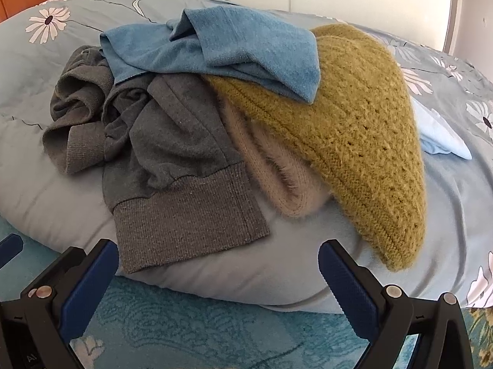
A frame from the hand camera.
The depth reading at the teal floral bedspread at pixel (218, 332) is 15.4 cm.
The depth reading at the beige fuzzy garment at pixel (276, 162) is 14.0 cm.
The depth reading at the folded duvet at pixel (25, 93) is 36.9 cm.
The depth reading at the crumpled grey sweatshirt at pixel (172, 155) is 16.1 cm.
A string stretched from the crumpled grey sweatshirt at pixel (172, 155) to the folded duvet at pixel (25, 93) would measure 47.4 cm.
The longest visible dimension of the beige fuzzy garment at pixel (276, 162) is 8.5 cm.
